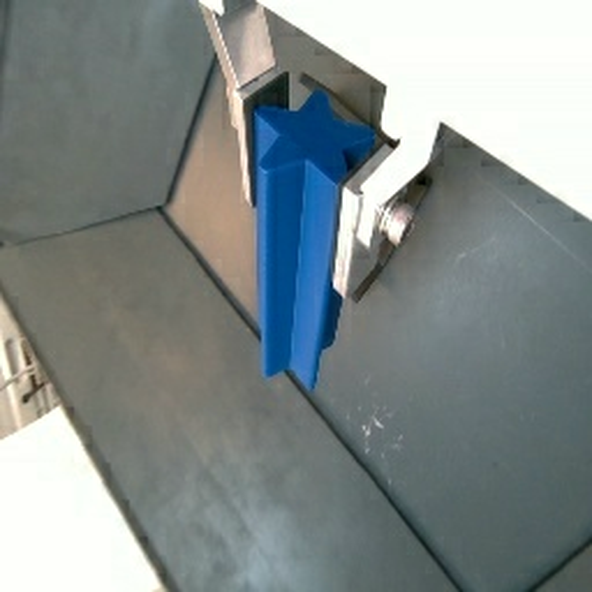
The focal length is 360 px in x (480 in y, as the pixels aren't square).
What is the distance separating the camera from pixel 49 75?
16.06 inches

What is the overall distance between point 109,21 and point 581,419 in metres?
0.55

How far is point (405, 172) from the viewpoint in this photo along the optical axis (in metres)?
0.10

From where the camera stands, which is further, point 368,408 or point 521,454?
point 368,408

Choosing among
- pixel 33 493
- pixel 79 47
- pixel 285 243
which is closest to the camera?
pixel 285 243

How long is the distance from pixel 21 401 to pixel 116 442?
1.943ft

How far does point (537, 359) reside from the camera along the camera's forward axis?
310mm

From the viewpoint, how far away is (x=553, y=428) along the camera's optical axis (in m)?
0.31

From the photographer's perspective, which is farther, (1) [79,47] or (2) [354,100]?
(1) [79,47]

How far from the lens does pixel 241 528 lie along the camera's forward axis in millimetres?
379

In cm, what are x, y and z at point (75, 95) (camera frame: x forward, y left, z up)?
(42.1, 25.3, 17.7)

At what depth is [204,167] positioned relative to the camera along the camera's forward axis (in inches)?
18.17

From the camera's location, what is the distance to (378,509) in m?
0.38

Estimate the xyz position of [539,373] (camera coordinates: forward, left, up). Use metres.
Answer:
(0.311, -0.218, -0.051)

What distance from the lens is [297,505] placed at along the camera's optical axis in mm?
386

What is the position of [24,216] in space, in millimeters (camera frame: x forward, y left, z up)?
(476, 353, 80)

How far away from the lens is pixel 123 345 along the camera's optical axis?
44.3cm

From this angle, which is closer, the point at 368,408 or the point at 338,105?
the point at 338,105

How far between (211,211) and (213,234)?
0.02 m

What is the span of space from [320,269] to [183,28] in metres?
0.37

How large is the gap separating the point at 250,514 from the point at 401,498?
163mm

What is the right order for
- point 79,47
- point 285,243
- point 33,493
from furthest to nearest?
point 79,47, point 33,493, point 285,243

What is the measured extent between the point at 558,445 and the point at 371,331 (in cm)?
17.8
